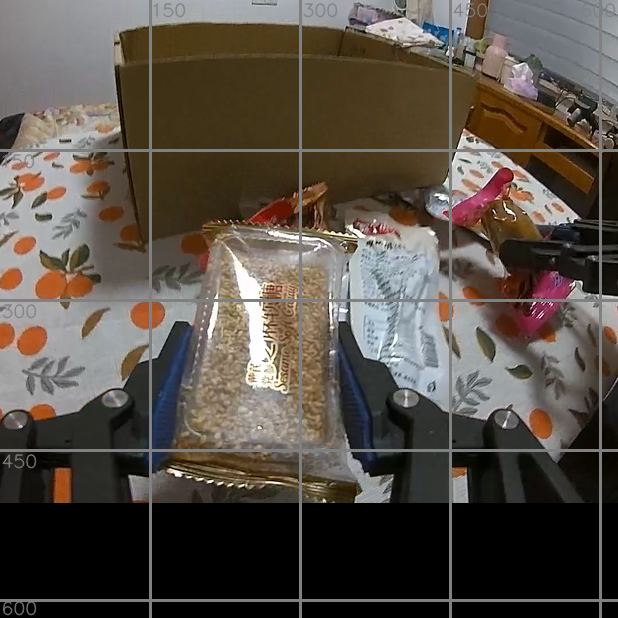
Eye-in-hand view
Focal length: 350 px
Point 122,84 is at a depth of 15.0 cm.
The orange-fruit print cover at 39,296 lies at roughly 17.1 cm from the camera.
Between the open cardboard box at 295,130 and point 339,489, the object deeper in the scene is the open cardboard box at 295,130.
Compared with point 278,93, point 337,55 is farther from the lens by 24.1 cm.
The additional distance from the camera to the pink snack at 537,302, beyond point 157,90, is 4.7 cm.
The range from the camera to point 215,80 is 17.3 cm.
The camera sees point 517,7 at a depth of 133.3 cm.
